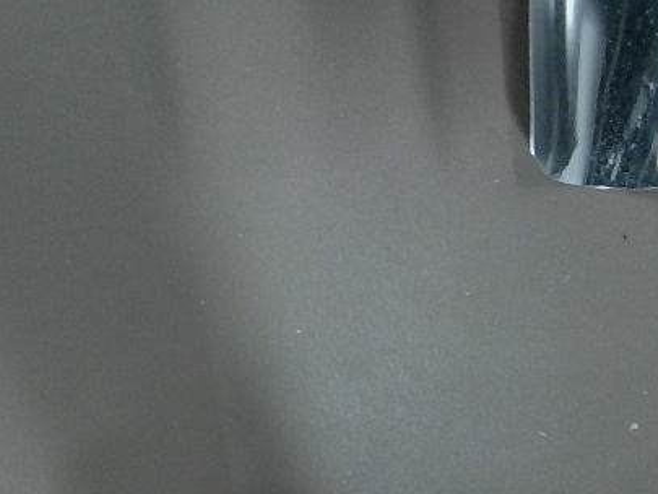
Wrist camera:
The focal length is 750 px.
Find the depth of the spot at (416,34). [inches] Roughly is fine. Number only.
11
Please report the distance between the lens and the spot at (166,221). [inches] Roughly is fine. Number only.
11
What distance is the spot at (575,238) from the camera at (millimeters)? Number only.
289
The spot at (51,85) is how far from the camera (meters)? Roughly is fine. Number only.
0.27
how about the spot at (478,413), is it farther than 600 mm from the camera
No
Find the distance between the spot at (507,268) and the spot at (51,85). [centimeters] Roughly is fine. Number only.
18
